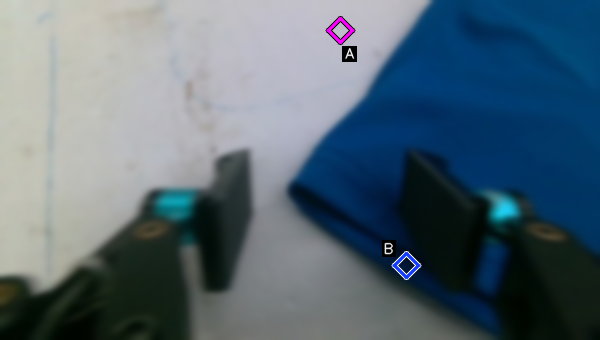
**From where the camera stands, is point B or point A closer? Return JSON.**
{"answer": "point B"}

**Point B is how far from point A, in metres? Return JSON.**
{"answer_m": 0.115}

